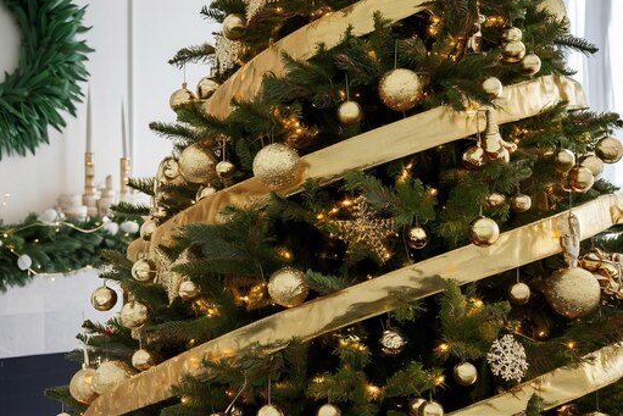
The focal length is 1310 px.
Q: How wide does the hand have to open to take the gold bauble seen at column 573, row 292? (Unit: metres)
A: 0.10 m
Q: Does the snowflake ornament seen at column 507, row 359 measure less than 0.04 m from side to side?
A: No
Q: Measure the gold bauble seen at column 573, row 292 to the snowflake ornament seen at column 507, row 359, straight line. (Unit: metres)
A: 0.19 m
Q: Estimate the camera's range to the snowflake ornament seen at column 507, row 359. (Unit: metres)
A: 2.37 m
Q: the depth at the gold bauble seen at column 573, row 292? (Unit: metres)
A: 2.42 m
